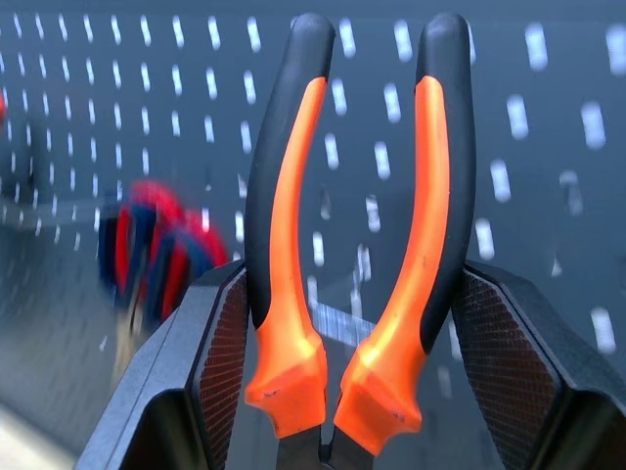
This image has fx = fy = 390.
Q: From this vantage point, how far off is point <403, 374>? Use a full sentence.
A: The camera sees point <403, 374> at a depth of 3.2 inches.
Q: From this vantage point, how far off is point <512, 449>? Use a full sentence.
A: The camera sees point <512, 449> at a depth of 2.7 inches.
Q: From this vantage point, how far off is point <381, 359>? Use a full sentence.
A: The camera sees point <381, 359> at a depth of 3.2 inches.
